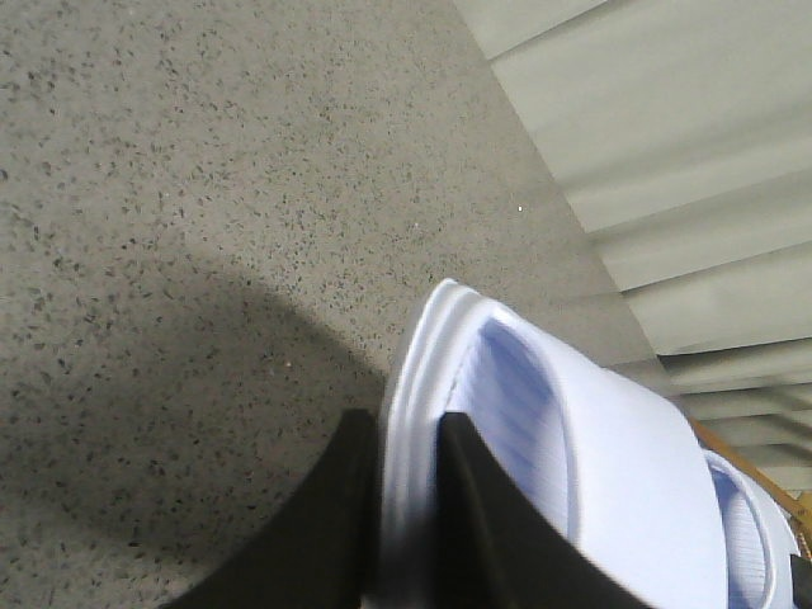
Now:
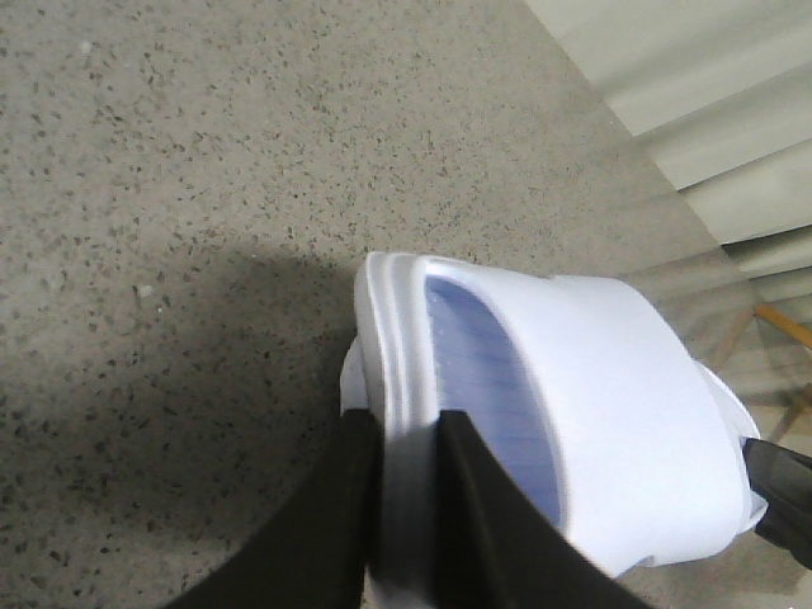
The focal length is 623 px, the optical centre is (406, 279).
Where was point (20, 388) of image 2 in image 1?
[64, 232]
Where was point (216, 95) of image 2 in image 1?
[247, 81]
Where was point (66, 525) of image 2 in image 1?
[74, 345]
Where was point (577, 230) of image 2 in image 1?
[525, 289]
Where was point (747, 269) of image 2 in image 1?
[679, 383]
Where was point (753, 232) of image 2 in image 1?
[685, 344]
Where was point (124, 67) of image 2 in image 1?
[185, 37]
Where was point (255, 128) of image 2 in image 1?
[272, 113]
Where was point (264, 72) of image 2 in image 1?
[287, 76]
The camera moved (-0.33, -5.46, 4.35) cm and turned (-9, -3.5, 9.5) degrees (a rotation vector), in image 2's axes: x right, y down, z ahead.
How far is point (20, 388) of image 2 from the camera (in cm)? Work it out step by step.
Match in image 1: (64, 232)
Lens distortion: small
Corrected for the turn = (64, 232) rotated by (9, 3.5, -9.5) degrees = (96, 189)
Parallax in y = 189 − 388 = -199 px
Pixels from centre = 189 − 279 = -90 px
Depth = (focal length × move down − pixels from centre × move ahead) ÷ parallax = (623 × (-5.46) − (-90) × 4.35) ÷ (-199) = (-3401.58 − (-391.5)) ÷ (-199) = -3010.08 ÷ (-199) = 15.1 cm
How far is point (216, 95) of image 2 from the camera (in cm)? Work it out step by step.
Match in image 1: (247, 81)
Lens distortion: small
Corrected for the turn = (247, 81) rotated by (9, 3.5, -9.5) degrees = (238, -1)
Parallax in y = -1 − 95 = -96 px
Pixels from centre = -1 − 279 = -280 px
Depth = (focal length × move down − pixels from centre × move ahead) ÷ parallax = (623 × (-5.46) − (-280) × 4.35) ÷ (-96) = (-3401.58 − (-1218)) ÷ (-96) = -2183.58 ÷ (-96) = 22.7 cm
